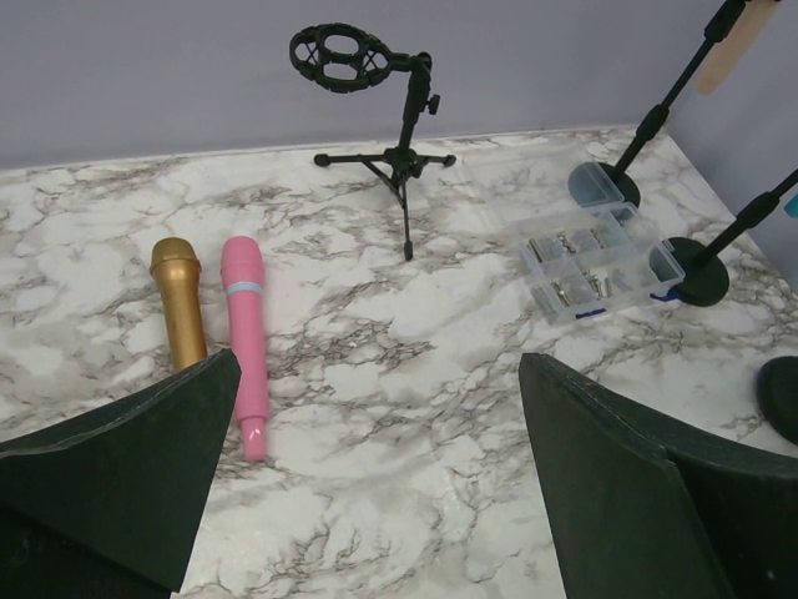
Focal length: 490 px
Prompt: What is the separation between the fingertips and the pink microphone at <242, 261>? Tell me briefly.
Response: The distance separating the pink microphone at <242, 261> from the fingertips is 39.7 centimetres.

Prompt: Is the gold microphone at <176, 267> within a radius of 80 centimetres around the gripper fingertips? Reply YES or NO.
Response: YES.

